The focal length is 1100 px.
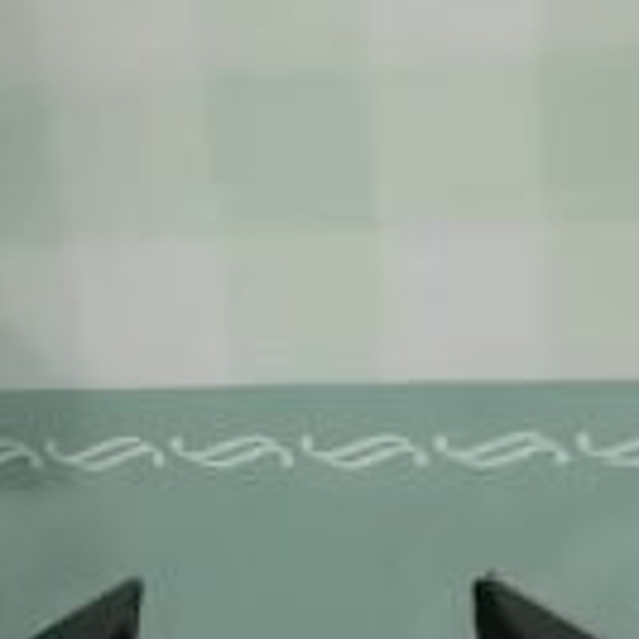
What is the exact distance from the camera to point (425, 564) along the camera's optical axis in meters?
0.308

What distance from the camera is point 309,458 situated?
305 mm

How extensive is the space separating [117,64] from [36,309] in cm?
7.1

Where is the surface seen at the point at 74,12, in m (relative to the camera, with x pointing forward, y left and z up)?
(0.280, 0.061, 0.077)

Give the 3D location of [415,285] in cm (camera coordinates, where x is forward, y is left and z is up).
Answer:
(28.8, -2.5, 0.9)

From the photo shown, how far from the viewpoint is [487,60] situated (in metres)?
0.271

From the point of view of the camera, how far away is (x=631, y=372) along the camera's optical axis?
28.6 centimetres

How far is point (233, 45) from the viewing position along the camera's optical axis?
27.8cm

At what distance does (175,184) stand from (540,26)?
9.9cm

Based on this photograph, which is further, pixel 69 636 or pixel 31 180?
pixel 31 180

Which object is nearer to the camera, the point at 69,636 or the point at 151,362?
the point at 69,636

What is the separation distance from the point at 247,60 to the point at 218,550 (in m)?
0.137

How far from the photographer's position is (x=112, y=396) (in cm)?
30.8

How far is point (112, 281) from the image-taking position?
299 mm

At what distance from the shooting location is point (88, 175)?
292 millimetres

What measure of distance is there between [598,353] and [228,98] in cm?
11.5

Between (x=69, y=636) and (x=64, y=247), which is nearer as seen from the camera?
(x=69, y=636)

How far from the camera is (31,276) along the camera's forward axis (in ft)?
0.990

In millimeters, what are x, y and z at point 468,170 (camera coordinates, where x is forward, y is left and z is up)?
(279, -37, 37)

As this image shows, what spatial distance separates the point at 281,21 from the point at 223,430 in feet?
0.360

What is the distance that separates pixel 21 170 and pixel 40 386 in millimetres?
61
